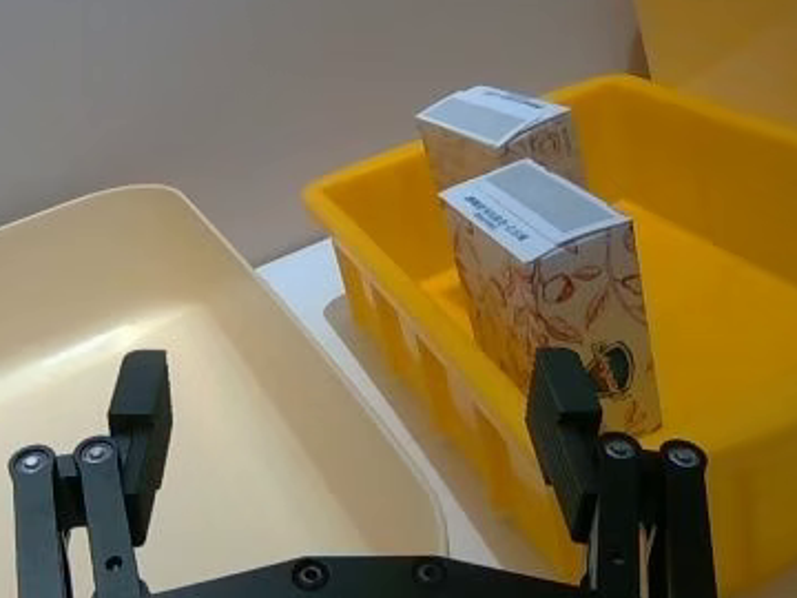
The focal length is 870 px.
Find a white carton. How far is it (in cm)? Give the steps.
Position in the image: (479, 131)
Edge pixels: (424, 140), (575, 132)
Size in the image = √((575 − 424)² + (140 − 132)²) = 151 px
Real size ≈ 6.4 cm
Depth = focal length × real size ÷ size in the image = 870 × 6.4 ÷ 151 = 36.9 cm
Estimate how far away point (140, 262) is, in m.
0.466
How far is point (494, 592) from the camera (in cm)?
12.5
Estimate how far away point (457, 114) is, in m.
0.359
